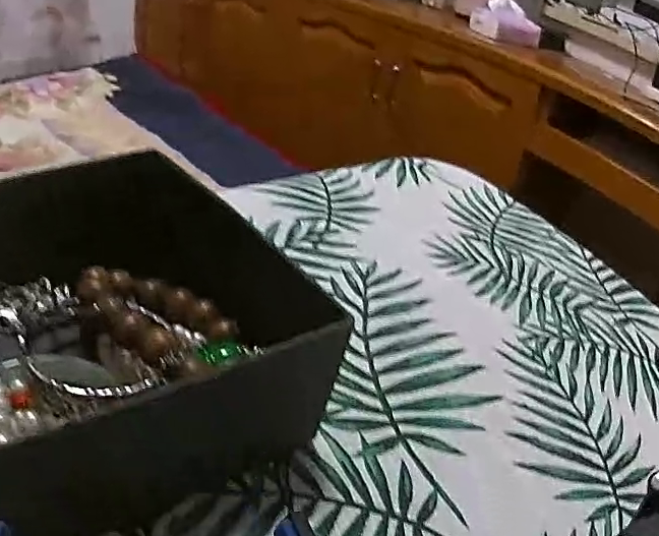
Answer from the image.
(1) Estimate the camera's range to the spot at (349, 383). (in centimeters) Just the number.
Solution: 24.6
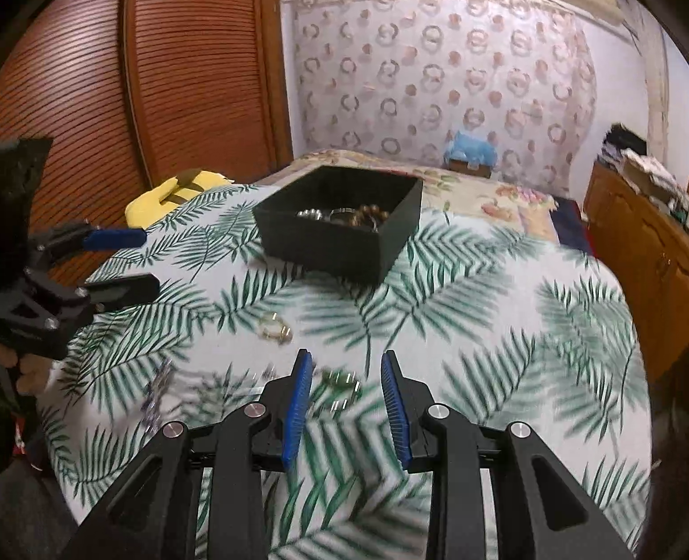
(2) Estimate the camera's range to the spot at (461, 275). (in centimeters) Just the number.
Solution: 23.4
